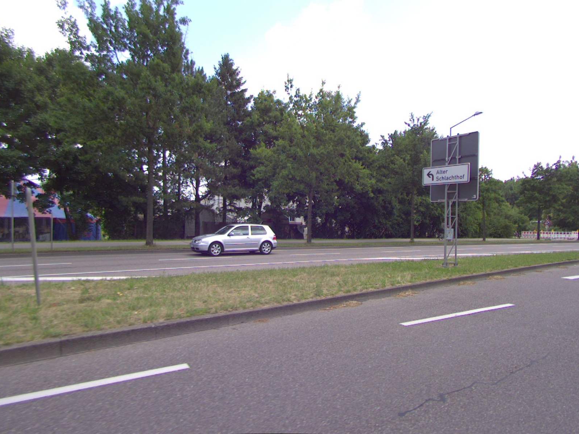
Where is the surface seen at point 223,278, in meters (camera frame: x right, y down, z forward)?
(-1.34, 1.19, 7.15)

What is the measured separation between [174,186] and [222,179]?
17.0 ft

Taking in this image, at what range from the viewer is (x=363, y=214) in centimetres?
3664

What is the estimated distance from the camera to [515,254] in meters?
13.6

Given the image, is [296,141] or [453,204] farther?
[453,204]

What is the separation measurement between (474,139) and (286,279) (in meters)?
7.53

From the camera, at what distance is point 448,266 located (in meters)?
9.85

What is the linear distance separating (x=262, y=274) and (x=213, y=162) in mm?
20946

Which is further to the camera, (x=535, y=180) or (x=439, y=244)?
(x=535, y=180)

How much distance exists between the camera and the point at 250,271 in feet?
26.5

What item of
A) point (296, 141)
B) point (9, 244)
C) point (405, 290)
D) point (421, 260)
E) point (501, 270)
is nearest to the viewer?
point (405, 290)

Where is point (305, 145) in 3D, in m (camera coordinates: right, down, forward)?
(0.94, -4.22, 21.85)

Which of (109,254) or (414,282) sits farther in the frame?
(109,254)

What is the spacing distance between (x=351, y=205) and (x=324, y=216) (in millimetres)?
5510

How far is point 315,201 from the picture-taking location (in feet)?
106

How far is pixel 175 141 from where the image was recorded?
20.1 m

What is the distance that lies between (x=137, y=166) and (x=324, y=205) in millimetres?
15619

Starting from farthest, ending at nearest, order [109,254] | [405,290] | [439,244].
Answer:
[439,244]
[109,254]
[405,290]

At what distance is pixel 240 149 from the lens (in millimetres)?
33335

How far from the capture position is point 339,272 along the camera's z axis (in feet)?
26.8

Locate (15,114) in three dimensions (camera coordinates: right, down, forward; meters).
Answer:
(-17.38, -6.27, 22.02)

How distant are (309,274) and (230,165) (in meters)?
23.1

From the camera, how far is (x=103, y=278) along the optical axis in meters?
6.68
